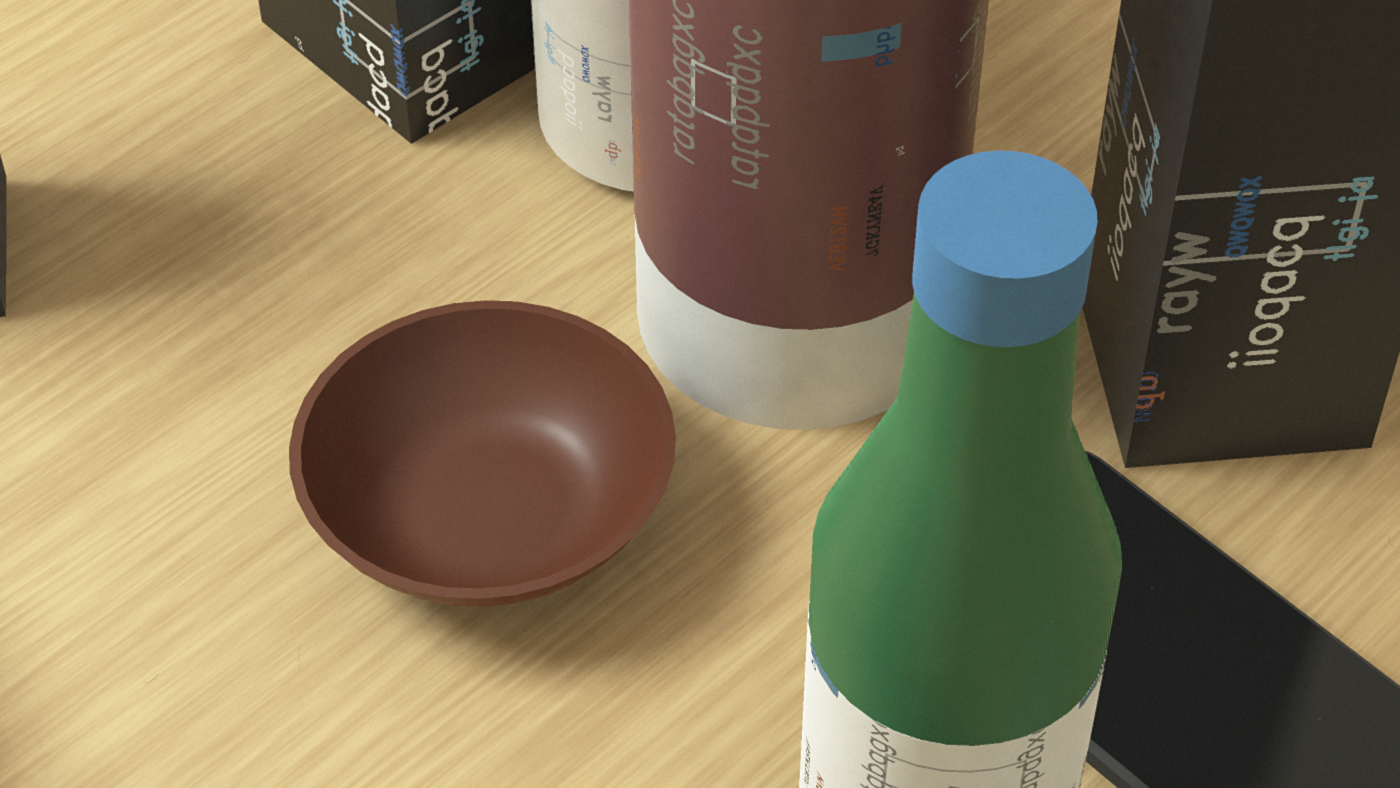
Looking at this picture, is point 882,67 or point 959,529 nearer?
point 959,529

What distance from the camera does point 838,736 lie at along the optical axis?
1.793ft

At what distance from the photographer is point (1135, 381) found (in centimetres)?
69.9

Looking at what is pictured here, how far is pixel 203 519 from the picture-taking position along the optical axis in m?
0.710

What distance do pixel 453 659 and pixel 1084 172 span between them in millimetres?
244

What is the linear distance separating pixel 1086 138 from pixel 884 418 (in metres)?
0.314

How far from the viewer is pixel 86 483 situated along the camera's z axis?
2.353 ft

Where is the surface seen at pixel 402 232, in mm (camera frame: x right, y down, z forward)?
(-85, -46, 777)

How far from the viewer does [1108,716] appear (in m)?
0.660

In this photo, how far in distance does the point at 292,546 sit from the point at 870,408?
0.157 meters

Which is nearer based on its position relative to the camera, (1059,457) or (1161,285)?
(1059,457)

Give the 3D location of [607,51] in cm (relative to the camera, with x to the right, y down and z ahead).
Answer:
(-2.5, -9.3, 74.1)

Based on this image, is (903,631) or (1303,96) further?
(1303,96)

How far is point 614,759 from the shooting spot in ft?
2.170

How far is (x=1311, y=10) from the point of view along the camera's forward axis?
602 mm

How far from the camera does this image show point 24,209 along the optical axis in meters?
0.783

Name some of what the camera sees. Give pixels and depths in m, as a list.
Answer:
- bowl (482, 452): 0.719 m

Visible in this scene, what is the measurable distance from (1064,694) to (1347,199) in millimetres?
182
